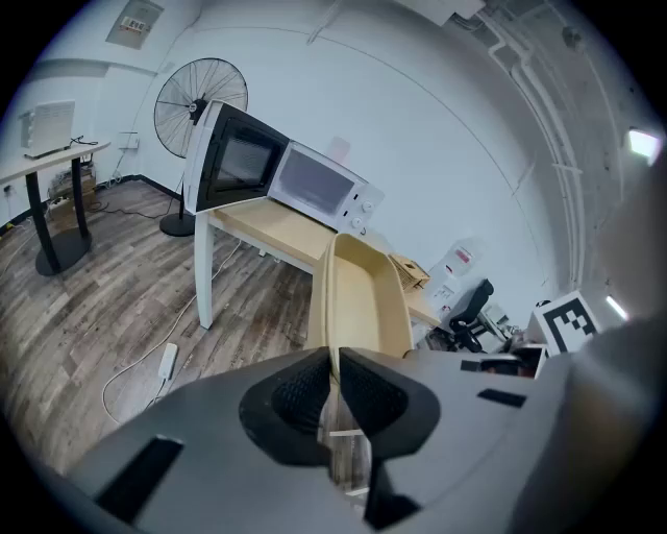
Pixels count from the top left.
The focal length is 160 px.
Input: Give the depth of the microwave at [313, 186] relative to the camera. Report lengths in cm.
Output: Roughly 62.4 centimetres.
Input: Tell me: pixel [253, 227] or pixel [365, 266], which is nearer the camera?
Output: Pixel [365, 266] is closer.
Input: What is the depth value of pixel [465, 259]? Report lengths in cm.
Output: I'd estimate 146.0 centimetres.
